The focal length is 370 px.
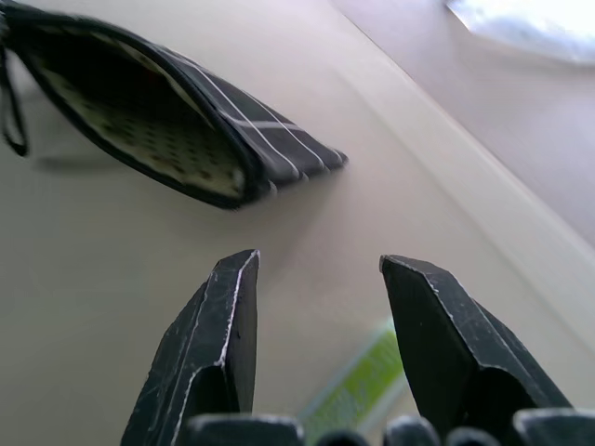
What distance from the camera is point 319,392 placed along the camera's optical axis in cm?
14.7

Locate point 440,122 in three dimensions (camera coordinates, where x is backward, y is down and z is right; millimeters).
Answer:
(-267, -74, 108)

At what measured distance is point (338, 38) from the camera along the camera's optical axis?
1.020 feet

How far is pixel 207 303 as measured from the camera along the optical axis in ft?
0.225

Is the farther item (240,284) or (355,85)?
(355,85)

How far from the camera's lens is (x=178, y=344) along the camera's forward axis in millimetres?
62

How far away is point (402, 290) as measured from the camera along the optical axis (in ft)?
0.280

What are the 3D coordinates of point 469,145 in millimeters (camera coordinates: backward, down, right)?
(-257, -55, 124)

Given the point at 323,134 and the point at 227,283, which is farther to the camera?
the point at 323,134

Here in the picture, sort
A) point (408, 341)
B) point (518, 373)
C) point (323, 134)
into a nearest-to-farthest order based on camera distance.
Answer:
point (518, 373) → point (408, 341) → point (323, 134)

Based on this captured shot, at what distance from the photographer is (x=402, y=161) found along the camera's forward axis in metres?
0.241

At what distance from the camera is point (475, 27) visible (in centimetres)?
31.3

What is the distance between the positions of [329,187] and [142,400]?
0.175m

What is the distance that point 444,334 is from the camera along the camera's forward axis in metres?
0.065

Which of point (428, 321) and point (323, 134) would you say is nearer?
point (428, 321)

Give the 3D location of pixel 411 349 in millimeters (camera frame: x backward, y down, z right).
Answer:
(-78, 27, 26)

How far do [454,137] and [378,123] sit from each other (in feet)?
0.181

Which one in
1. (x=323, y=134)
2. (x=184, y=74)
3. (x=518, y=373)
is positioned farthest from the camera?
(x=323, y=134)

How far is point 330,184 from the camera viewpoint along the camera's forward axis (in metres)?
0.220

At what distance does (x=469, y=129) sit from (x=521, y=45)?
0.114m

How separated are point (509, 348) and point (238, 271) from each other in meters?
0.051

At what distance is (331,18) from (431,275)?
319mm

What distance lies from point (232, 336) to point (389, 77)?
0.907 ft
